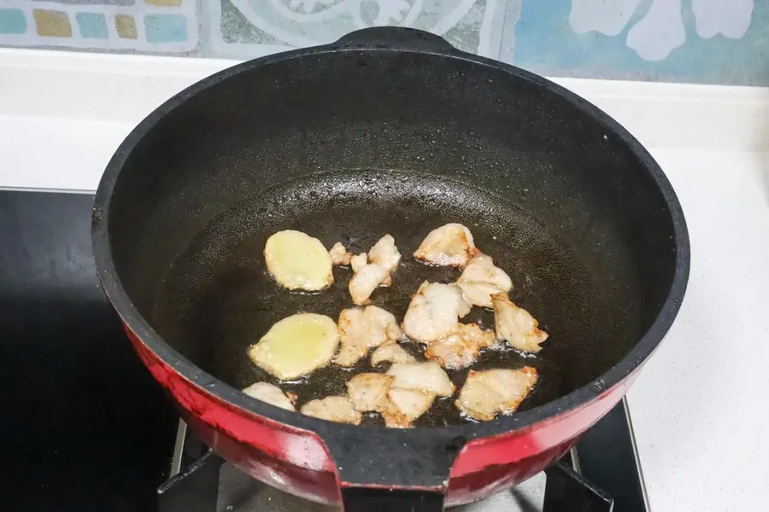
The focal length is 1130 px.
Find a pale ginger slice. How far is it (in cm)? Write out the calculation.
Position in the image: (296, 346)
Opposite edges: (254, 363), (337, 329)
Span in the image = sqrt((337 - 254)^2 + (363 - 329)^2) = 90 px
Physical span ≈ 4.9 cm
Distance from the camera = focal length * physical span / span in the image = 1130 * 4.9 / 90 = 61.5 cm
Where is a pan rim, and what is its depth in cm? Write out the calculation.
Position in the image: (335, 427)
Opposite edges: (96, 248), (685, 291)
Span in the image = sqrt((685 - 96)^2 + (291 - 248)^2) = 591 px
Physical span ≈ 26.3 cm
Distance from the camera = focal length * physical span / span in the image = 1130 * 26.3 / 591 = 50.3 cm
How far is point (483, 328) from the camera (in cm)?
64.1
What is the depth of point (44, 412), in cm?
62.8
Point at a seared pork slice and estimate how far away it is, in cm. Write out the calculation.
Position in the image: (495, 392)
Opposite edges: (456, 405), (537, 376)
Span in the image = sqrt((537 - 456)^2 + (405 - 376)^2) = 86 px
Physical span ≈ 4.5 cm
Distance from the camera = focal length * physical span / span in the image = 1130 * 4.5 / 86 = 59.1 cm
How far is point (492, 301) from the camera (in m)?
0.645
